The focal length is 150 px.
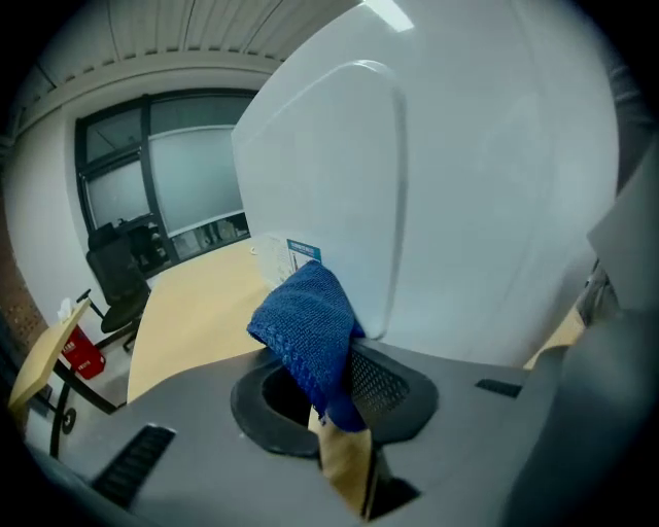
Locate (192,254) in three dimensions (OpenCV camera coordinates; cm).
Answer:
(-186.1, -11.5, 167.3)

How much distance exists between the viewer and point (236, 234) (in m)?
2.154

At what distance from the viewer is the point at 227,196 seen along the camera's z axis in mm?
1840

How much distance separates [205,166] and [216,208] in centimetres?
59.2

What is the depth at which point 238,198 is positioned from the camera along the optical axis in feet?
6.444

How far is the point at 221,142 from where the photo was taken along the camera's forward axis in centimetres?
152.1

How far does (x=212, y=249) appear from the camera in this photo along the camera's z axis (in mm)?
1848

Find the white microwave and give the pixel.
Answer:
(463, 207)

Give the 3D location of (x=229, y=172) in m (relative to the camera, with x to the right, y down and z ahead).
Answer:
(-1.414, -1.264, 1.749)

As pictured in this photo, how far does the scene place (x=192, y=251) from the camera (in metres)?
1.725

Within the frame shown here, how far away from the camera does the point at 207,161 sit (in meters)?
1.490

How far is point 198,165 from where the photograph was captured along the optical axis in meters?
1.427

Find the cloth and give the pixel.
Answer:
(307, 330)
